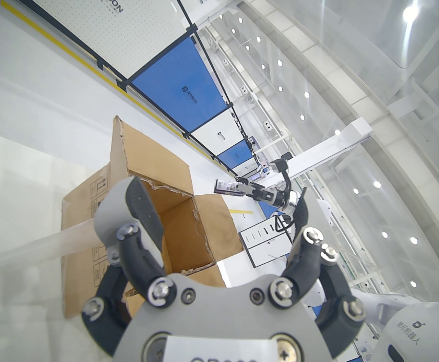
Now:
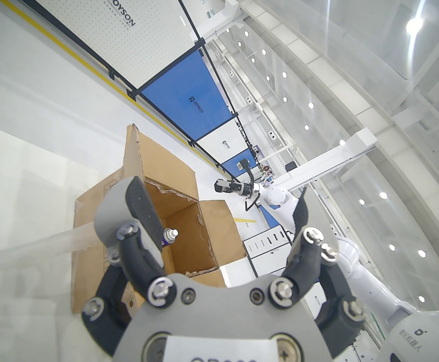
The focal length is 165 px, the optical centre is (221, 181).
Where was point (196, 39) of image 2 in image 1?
[188, 25]
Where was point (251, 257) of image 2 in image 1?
[248, 248]
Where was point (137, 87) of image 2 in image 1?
[127, 77]
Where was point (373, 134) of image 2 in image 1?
[368, 123]
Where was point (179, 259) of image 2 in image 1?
[175, 255]
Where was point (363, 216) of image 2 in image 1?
[357, 205]
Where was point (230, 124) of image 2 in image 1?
[225, 115]
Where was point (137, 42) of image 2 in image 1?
[126, 29]
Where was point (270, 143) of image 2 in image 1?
[265, 134]
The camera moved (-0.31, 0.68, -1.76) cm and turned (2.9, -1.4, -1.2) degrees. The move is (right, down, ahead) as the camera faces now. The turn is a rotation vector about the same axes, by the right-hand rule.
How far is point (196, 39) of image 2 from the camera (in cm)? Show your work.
In image 1: (188, 25)
Lens distortion: too large to triangulate
Depth by eye ≈ 195.7 cm
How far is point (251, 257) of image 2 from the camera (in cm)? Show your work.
In image 1: (248, 248)
Lens distortion: small
Without the rotation = (248, 248) rotated by (-2.9, 1.4, 1.2) degrees = (251, 259)
Disparity in y = 259 − 257 = 2 px, too small to triangulate
Depth by eye ≈ 300.7 cm
